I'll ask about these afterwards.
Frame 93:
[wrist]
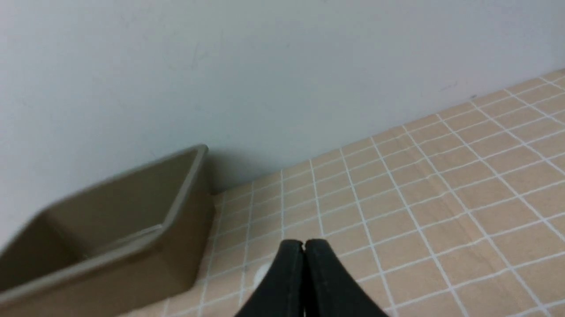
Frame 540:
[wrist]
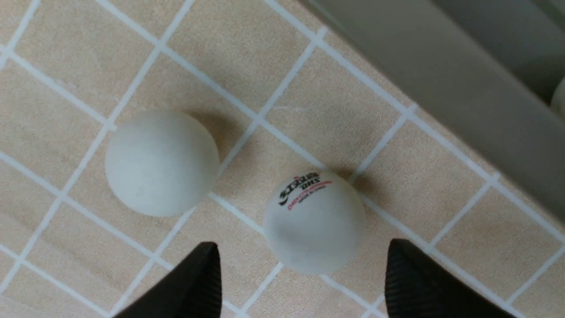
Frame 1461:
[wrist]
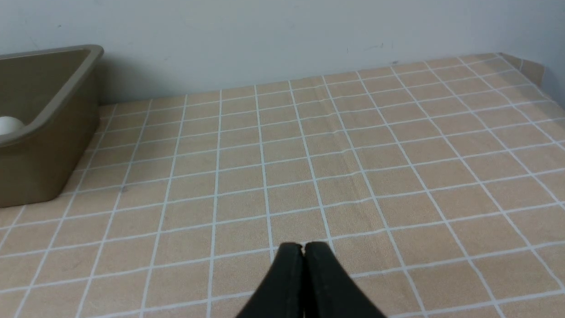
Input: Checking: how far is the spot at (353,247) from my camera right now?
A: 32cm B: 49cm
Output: A
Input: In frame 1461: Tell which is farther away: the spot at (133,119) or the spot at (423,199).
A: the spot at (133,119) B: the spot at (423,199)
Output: A
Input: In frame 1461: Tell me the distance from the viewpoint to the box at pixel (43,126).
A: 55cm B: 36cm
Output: B
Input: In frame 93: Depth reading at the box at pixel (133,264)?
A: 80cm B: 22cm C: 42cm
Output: C
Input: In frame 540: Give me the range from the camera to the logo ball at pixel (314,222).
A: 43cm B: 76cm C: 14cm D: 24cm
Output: C
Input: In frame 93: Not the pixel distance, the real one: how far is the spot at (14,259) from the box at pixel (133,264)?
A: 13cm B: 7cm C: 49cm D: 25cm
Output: D
